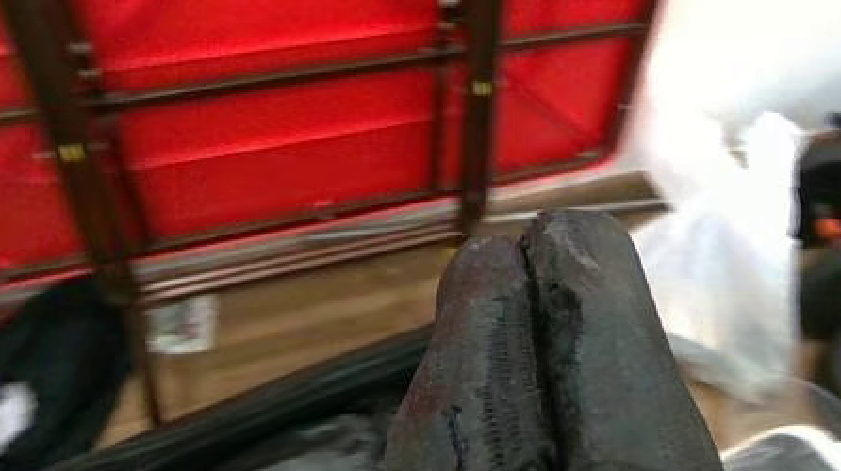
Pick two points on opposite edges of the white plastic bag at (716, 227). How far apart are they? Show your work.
Actual span ≈ 34.1 cm
Edges: (712, 384), (720, 128)
Span in the image = √((720 − 712)² + (384 − 128)²) = 256 px
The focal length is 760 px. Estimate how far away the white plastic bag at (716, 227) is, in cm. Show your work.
Depth = focal length × actual span / span in the image = 760 × 34.1 / 256 = 101.2 cm
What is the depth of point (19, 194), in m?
0.763
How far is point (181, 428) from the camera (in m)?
0.612
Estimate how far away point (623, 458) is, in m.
0.066
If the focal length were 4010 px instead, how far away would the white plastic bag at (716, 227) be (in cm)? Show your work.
Depth = focal length × actual span / span in the image = 4010 × 34.1 / 256 = 534.1 cm
